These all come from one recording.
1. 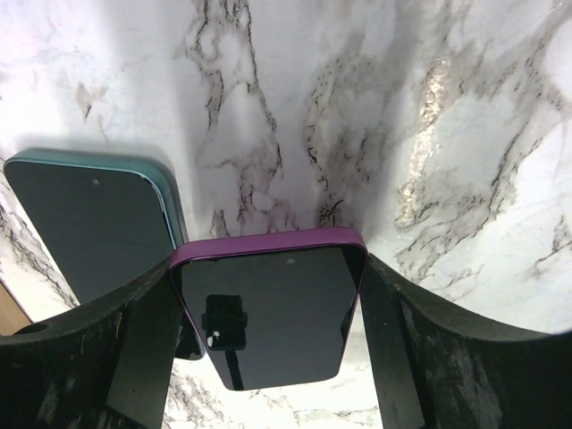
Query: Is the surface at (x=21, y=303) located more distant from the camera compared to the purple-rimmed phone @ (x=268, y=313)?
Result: yes
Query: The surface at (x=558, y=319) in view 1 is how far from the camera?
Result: about 176 millimeters
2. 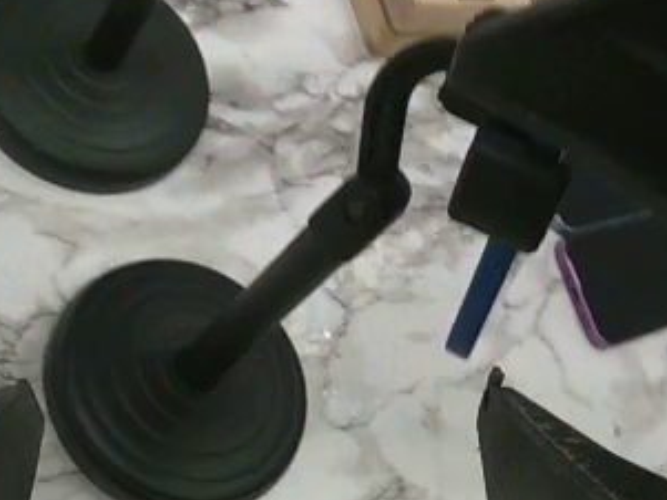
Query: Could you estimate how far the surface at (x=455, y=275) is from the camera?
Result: about 476 millimeters
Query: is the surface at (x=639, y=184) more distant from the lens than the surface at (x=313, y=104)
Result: no
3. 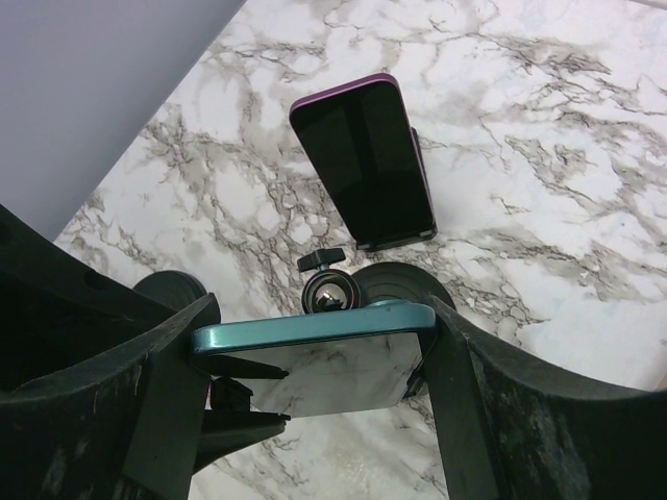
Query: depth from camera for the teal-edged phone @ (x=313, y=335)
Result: about 106 millimeters
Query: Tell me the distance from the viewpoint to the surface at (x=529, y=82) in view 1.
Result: about 110 millimeters
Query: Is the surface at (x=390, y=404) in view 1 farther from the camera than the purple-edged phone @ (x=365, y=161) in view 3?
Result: no
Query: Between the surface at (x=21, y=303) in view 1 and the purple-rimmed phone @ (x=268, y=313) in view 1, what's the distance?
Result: about 181 millimeters
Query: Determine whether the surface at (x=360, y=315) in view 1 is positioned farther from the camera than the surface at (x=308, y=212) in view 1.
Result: yes
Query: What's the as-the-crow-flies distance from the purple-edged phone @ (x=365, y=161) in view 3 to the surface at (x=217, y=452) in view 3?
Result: about 201 millimeters
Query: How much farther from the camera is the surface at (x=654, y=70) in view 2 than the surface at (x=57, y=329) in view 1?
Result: 78 millimeters
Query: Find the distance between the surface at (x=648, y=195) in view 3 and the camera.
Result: about 312 millimeters
